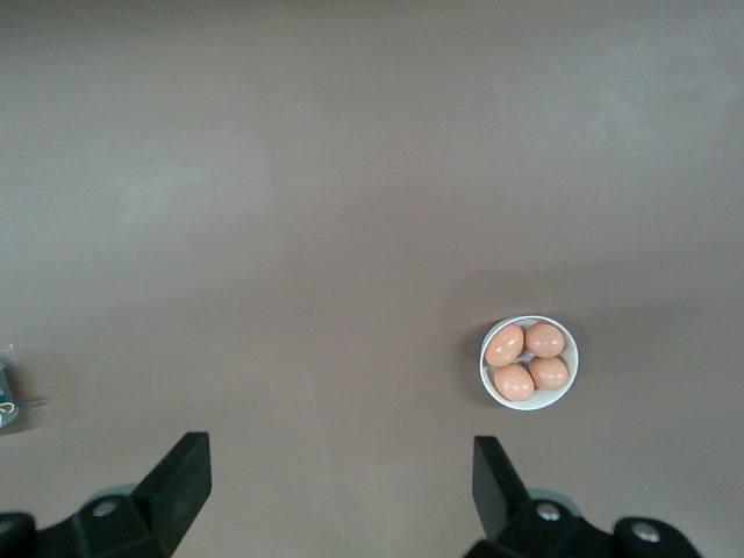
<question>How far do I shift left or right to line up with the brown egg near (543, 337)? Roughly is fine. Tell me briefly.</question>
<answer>Should be 214 mm to the right.</answer>
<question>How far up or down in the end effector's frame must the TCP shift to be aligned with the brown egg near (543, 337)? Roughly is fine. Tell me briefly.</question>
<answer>Go 50 mm down.</answer>
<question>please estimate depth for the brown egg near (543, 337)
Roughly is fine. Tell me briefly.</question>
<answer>The brown egg near (543, 337) sits about 531 mm away.</answer>
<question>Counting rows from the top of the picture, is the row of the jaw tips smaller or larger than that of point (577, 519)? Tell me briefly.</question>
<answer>The row number is smaller for the jaw tips.</answer>
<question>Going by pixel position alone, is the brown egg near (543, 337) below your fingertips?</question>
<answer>No.</answer>
